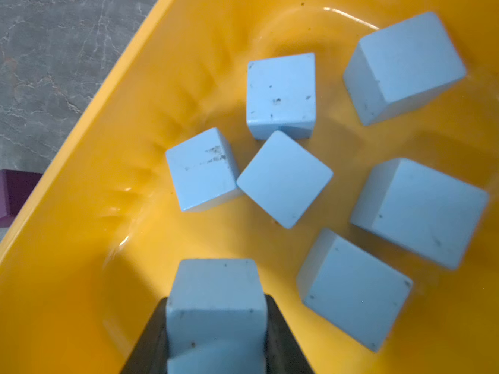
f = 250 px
A hand reaching in from which edge of the photo is more likely to knock the yellow tub @ <98, 239>, left or right? -> left
Which side edge, right or left, would the light-blue block @ <406, 63> leave the frame through if it took the longest horizontal path out? -> left
Suppose two copies of the yellow tub @ <98, 239> slid sideways at the same speed in opposite directions. Which way, left or right, is the one that exits the photo first going? -> left
If the image is covered over from the top downward, is the shorter block @ <352, 289> hidden before the blue block @ <282, 78>? -> no
